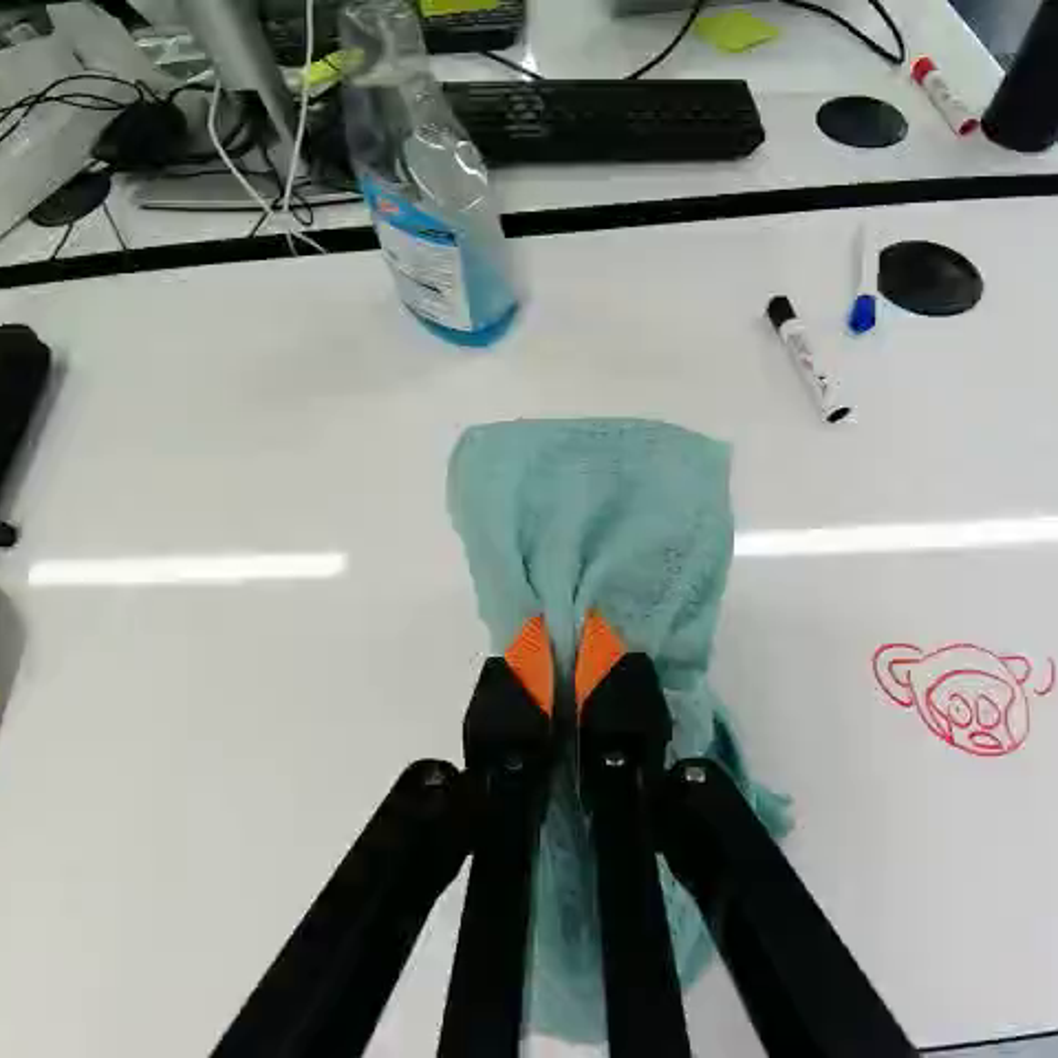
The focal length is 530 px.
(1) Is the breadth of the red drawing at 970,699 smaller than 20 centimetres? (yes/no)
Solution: Yes
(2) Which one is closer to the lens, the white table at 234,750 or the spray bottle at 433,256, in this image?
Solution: The white table
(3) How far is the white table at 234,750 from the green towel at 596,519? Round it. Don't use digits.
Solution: Twenty-nine centimetres
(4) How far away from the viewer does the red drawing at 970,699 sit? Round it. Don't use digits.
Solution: Thirty-one centimetres
